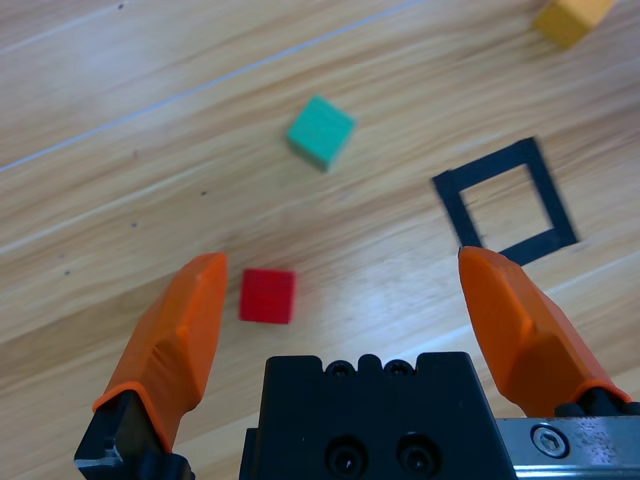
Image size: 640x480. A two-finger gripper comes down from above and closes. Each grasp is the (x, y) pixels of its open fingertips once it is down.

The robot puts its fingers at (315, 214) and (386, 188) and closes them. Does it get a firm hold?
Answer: No

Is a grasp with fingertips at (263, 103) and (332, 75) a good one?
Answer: No

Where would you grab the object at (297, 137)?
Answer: [[290, 119], [352, 161]]

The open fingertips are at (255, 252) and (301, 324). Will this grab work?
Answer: Yes

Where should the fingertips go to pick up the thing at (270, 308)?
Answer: [[233, 289], [308, 297]]

